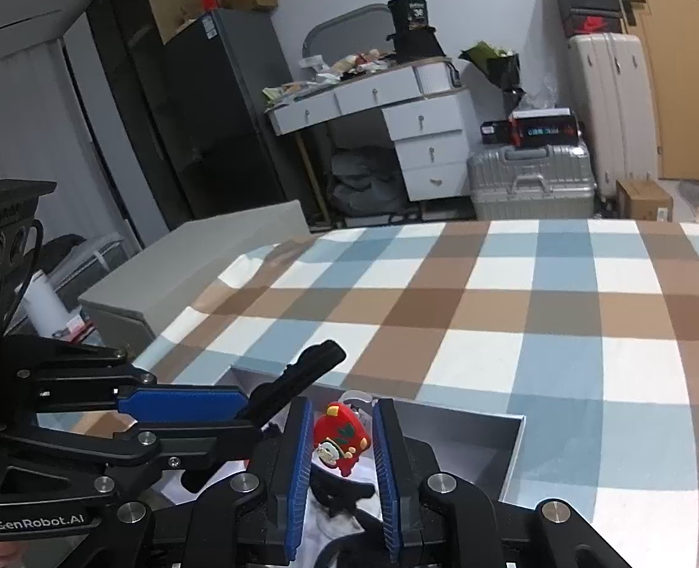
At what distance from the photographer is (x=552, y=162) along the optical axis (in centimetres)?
112.7

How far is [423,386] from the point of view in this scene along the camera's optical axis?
25.6 centimetres

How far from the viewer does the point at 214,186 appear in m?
2.260

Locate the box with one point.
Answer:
[512, 455]

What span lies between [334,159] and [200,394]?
6.538 feet

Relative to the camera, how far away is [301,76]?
2.060 meters

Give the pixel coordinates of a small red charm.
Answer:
[341, 440]

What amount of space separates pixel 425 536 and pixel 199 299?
0.497 metres

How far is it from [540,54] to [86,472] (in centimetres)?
209.8

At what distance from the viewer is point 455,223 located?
1.605 ft

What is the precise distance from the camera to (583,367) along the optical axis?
8.58 inches

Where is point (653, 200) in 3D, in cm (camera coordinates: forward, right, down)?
(94.1, 101.9, -30.5)

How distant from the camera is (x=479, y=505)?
6.7 cm

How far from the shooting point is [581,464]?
15.9 cm

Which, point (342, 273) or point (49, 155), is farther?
point (49, 155)

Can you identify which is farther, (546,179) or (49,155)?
(49,155)

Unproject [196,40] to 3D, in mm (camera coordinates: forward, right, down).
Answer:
(1655, -838, -1375)

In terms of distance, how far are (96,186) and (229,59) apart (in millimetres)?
2063

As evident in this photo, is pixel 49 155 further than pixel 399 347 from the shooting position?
Yes
